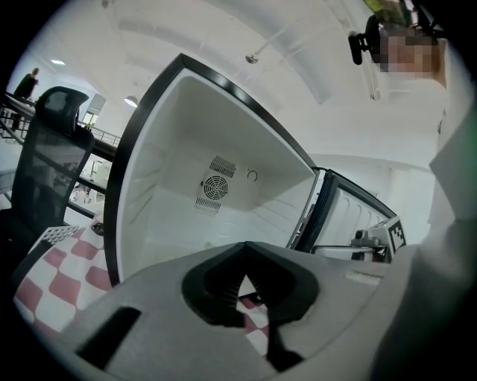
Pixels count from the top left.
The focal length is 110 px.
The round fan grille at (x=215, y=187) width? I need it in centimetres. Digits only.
8.5

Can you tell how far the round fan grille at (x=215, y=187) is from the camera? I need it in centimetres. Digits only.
38.9

